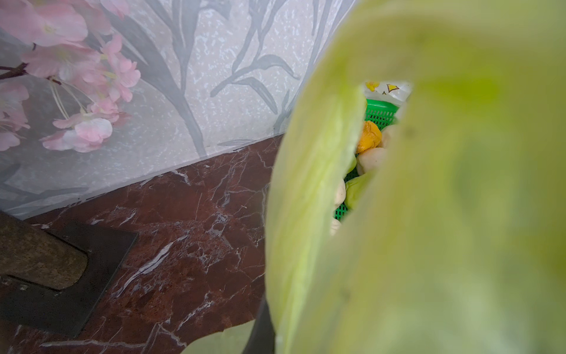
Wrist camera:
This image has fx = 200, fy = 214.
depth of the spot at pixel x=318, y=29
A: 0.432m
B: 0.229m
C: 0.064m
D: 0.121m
A: 0.432m
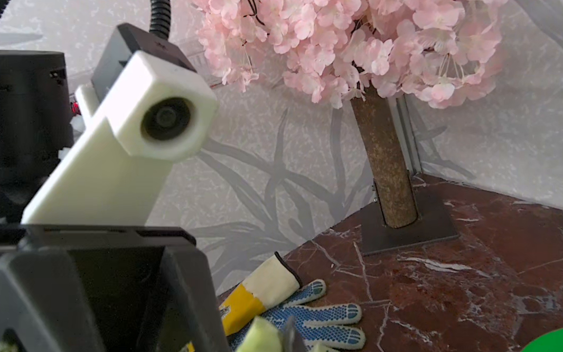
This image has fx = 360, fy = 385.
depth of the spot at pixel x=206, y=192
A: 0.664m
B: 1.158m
A: 0.664m
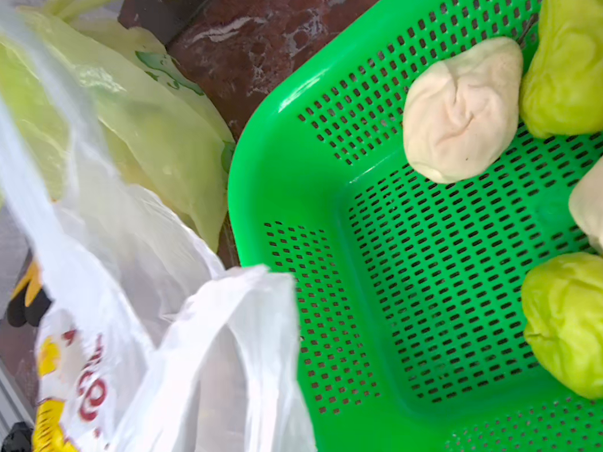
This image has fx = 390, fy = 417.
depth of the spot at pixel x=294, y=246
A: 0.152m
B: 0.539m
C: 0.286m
C: 0.286m
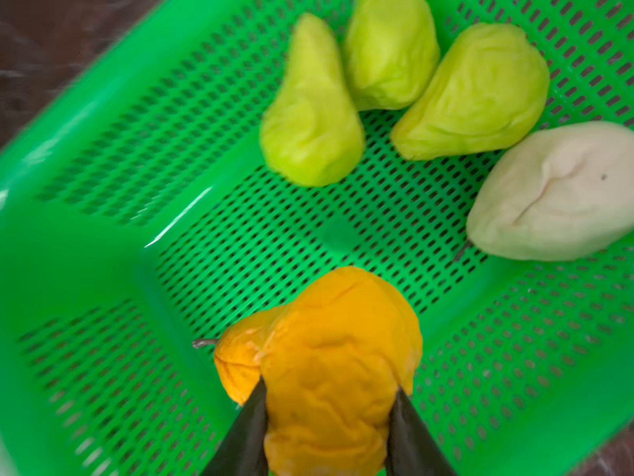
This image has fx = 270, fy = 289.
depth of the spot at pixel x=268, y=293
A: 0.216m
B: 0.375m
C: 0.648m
A: 0.216m
